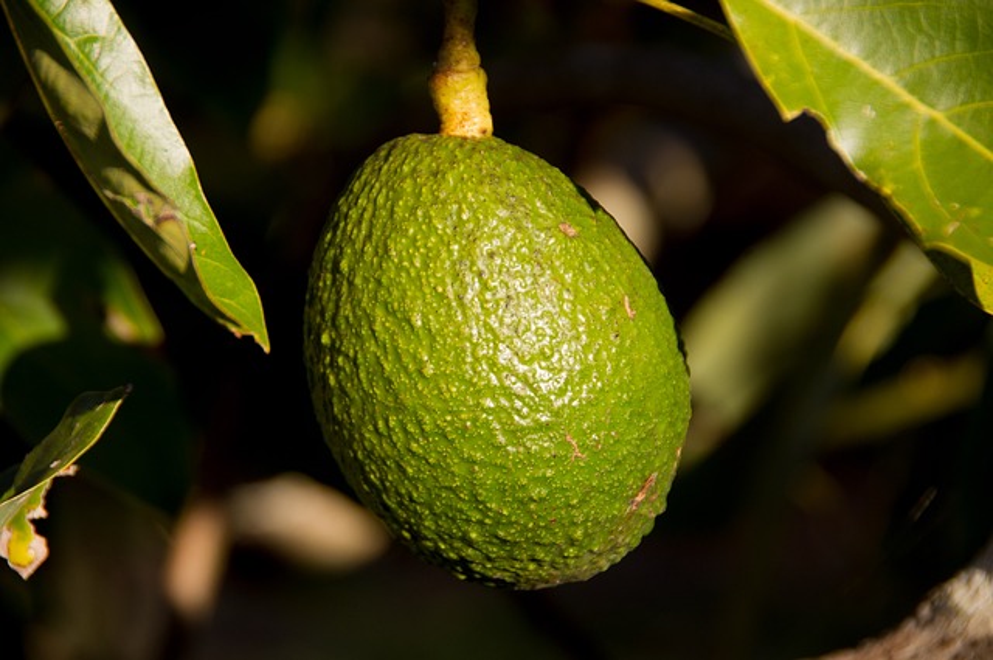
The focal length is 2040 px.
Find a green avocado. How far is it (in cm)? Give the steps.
Pixel: (494, 362)
Endpoints: (394, 142), (587, 576)
Apparent size = √((587 − 394)² + (576 − 142)²) = 475 px
True size ≈ 9.8 cm
Depth = focal length × true size ÷ apparent size = 2040 × 9.8 ÷ 475 = 42.1 cm
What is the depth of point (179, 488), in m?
0.512
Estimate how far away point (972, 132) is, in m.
0.404
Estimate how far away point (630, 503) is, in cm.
43.2
